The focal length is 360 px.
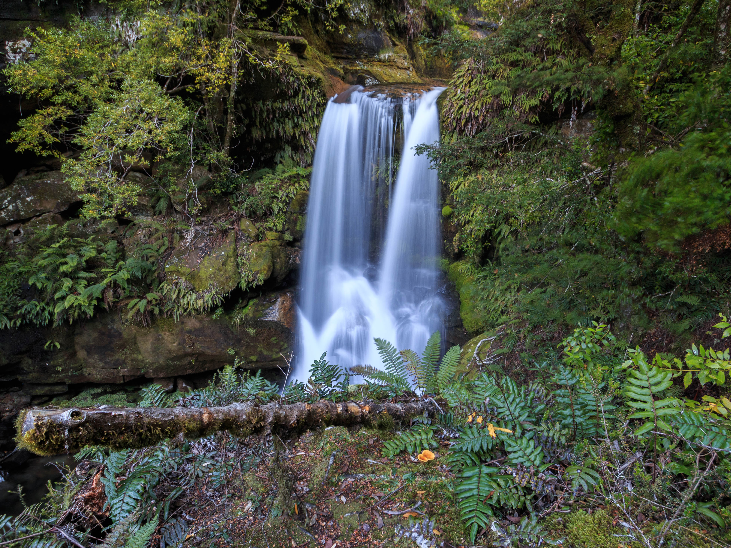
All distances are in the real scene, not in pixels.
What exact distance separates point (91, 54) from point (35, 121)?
5.82 feet

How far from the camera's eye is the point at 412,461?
7.60 feet

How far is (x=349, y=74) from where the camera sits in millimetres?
10324

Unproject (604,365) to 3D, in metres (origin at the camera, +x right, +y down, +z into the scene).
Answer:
(1.96, 0.76, 3.25)

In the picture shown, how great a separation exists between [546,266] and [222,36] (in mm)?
7207

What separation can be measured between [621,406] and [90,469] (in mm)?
3549

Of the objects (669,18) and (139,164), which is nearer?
(669,18)

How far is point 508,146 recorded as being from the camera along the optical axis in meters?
5.81

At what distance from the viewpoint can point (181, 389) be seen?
23.3 feet

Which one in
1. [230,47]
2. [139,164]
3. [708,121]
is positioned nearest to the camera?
[708,121]

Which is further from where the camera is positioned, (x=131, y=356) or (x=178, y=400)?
(x=131, y=356)

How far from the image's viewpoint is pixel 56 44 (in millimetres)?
5605

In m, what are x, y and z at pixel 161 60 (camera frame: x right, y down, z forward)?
(-3.72, -3.87, 6.18)

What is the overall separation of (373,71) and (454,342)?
27.6 feet

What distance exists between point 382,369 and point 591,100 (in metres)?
4.14

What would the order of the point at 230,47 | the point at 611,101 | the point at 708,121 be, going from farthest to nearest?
the point at 230,47
the point at 611,101
the point at 708,121

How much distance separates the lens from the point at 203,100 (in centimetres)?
792

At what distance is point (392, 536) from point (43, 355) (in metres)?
8.46

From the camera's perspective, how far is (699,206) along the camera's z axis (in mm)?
2170

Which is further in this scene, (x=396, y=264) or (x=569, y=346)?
(x=396, y=264)

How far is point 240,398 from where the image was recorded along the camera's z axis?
2771mm

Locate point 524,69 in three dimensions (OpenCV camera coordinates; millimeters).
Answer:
(1997, -2645, 4921)

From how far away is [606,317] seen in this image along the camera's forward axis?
417cm
